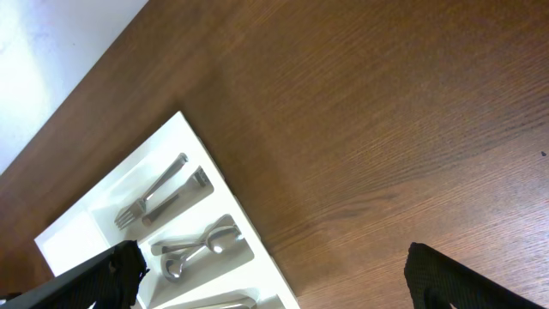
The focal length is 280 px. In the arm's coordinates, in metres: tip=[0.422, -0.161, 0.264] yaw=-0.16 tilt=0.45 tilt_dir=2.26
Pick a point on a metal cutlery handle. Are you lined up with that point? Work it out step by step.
Metal cutlery handle: at (182, 160)
Going straight down, the gripper lands at: (347, 154)
Offset right in the image ≈ -0.245 m
Offset up in the image ≈ -0.020 m
Image right, in the arm's axes = (cos(yaw), sin(yaw)) = (cos(-0.16), sin(-0.16)) = (0.987, -0.159)
Image up, in the arm's axes = (-sin(yaw), cos(yaw)) = (0.159, 0.987)
Move = offset right * image right + offset up * image up = -0.245 * (0.987, -0.159) + (-0.020) * (0.159, 0.987) = (-0.245, 0.019) m
New position = tip + move = (0.422, -0.161) + (-0.245, 0.019) = (0.177, -0.142) m
Length of the move = sqrt((-0.245)^2 + 0.019^2) = 0.246 m
Lined up (within 0.02 m)? 0.246 >= 0.02, so no
